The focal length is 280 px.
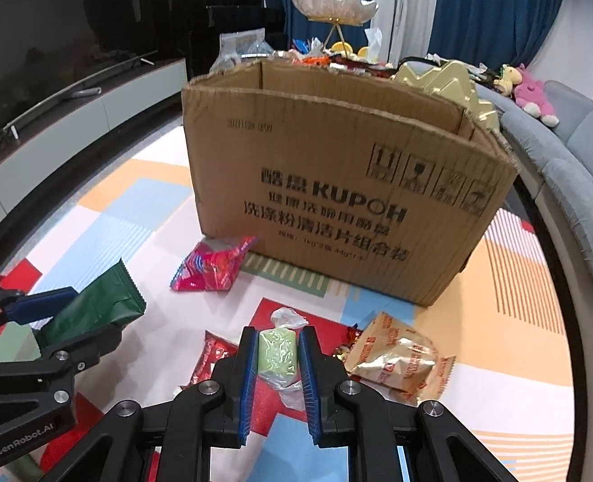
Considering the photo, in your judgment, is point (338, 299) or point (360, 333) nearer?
point (360, 333)

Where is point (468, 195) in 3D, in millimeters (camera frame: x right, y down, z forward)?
(106, -30, 146)

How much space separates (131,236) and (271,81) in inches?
9.11

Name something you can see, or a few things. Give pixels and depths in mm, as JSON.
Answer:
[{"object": "big cardboard box", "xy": [342, 184], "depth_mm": 175}, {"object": "tan-and-orange pouch", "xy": [402, 364], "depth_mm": 156}]

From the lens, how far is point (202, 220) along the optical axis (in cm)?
24.7

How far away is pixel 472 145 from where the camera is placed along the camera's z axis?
0.415ft

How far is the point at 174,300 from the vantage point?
21.9 cm

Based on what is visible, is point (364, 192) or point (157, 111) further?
point (157, 111)

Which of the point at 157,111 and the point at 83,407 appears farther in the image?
the point at 157,111

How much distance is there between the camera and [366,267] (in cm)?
22.0

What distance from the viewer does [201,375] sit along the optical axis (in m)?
0.160

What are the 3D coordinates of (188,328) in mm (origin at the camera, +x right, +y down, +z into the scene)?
(-86, 70, 202)

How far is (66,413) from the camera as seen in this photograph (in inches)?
2.54

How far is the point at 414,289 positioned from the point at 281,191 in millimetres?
135

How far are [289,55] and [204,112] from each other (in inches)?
16.45

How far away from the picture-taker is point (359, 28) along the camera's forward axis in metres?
1.859

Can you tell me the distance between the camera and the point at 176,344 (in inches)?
7.54

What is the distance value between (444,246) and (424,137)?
0.081 m
